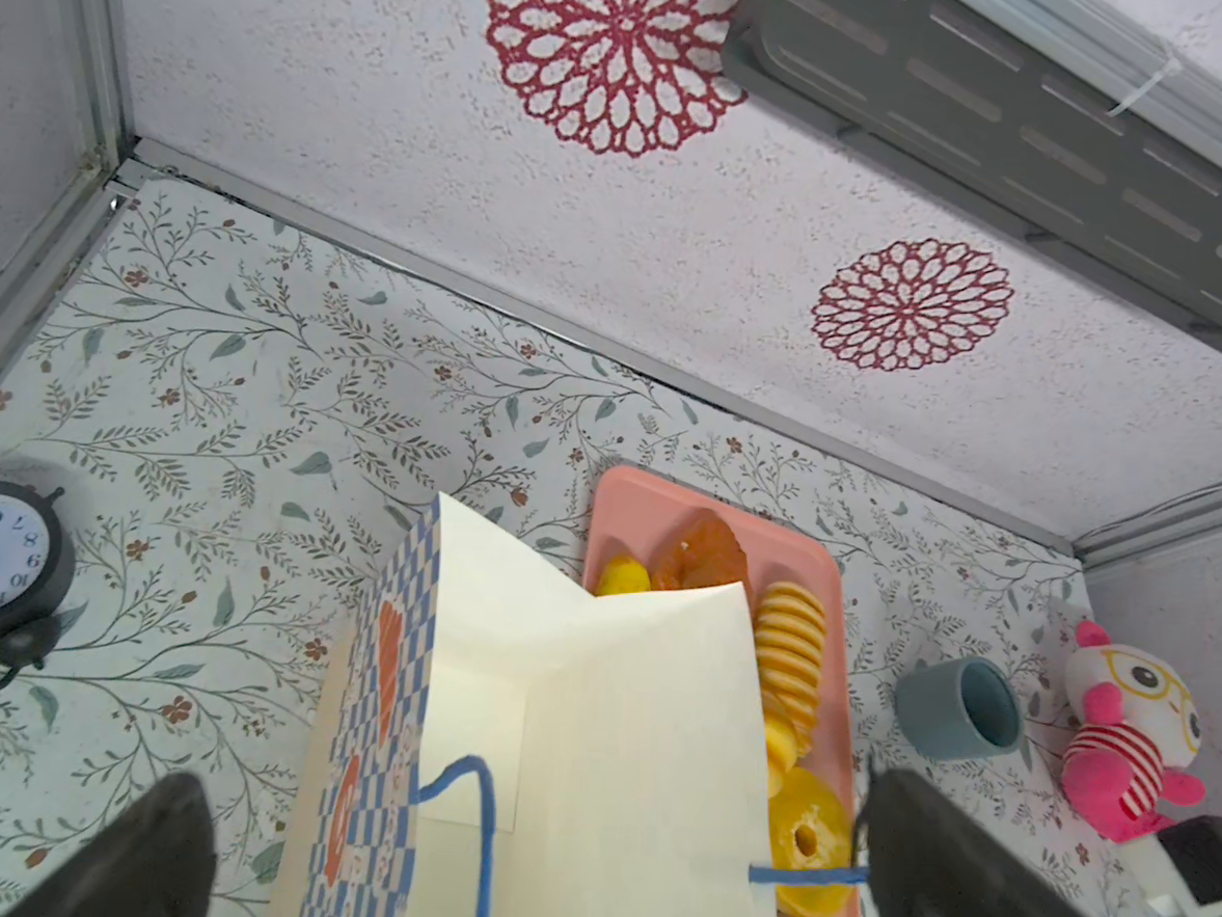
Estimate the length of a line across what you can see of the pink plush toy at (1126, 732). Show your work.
Actual span ≈ 11.6 cm
Edges: (1078, 732), (1201, 732)
Apparent span = 1201 − 1078 = 123 px
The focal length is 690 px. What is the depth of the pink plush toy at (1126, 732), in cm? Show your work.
Depth = focal length × actual span / apparent span = 690 × 11.6 / 123 = 65.1 cm
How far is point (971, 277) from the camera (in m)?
0.616
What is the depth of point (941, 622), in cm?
72.5
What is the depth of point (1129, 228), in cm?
45.6
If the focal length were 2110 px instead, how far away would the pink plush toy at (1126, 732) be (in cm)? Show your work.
Depth = focal length × actual span / apparent span = 2110 × 11.6 / 123 = 199.0 cm
